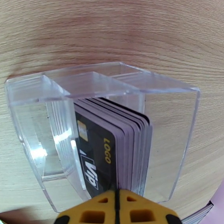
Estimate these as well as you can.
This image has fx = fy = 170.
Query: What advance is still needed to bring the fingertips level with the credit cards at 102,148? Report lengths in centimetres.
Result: ~0.9 cm.
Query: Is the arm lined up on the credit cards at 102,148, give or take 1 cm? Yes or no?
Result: No.
